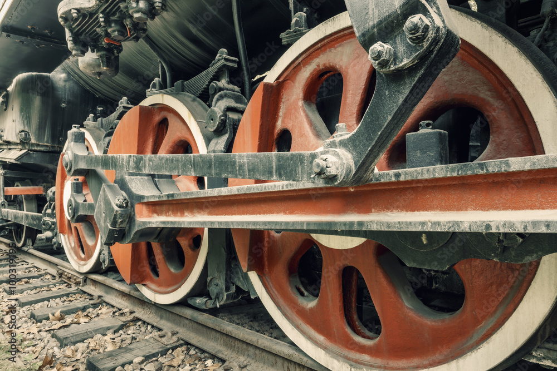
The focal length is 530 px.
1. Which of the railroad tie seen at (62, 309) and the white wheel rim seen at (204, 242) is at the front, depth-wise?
white wheel rim
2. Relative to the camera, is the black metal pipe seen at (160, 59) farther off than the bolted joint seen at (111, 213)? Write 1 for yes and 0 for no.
1
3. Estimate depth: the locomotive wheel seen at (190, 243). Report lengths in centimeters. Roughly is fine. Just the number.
330
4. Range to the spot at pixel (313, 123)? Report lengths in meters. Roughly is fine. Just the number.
2.50
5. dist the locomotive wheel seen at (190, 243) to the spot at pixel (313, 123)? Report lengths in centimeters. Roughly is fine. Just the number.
126
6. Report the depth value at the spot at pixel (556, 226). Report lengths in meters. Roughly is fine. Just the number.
1.48
